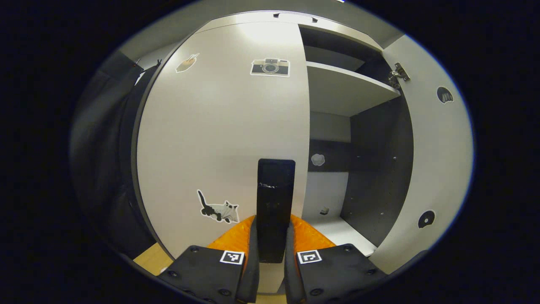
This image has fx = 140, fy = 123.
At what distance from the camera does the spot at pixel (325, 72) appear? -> 19.2 centimetres
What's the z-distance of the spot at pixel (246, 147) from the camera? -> 14.5 centimetres
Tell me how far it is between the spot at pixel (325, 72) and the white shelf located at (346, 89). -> 8.6 centimetres
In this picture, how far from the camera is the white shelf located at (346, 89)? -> 23.8 centimetres
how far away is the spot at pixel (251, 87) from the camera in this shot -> 14.3 centimetres
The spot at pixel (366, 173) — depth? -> 34.2 centimetres
